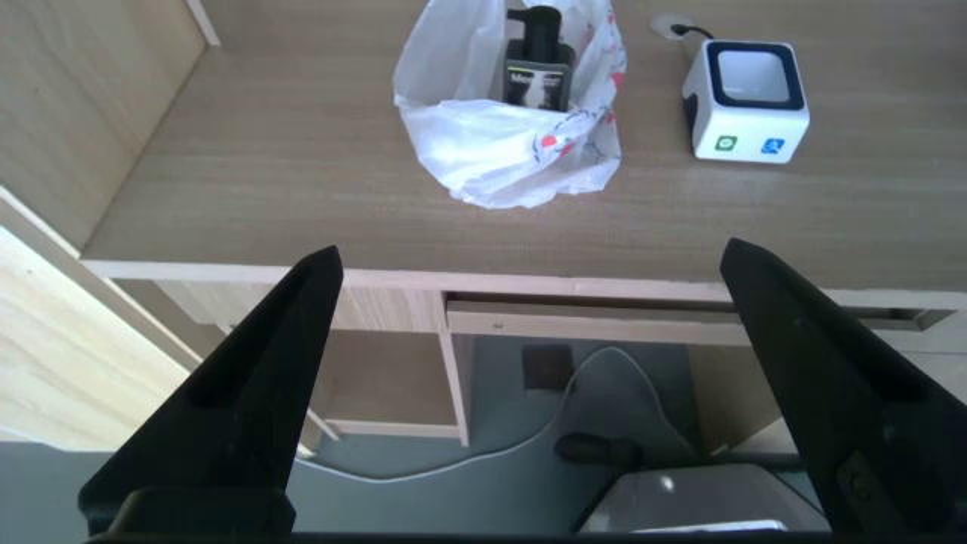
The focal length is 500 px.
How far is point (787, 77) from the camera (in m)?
0.492
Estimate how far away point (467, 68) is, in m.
0.559
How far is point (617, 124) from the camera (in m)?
0.546
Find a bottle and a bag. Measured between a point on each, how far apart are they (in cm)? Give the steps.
Bottle: at (538, 59), depth ≈ 43.6 cm
Bag: at (508, 153), depth ≈ 43.2 cm
Offset in the image plane ≈ 8.8 cm
Depth offset = 43.6 - 43.2 = 0.4 cm
Distance = √(offset in the image plane² + depth offset²) = √(8.8² + 0.4²) = 8.8 cm
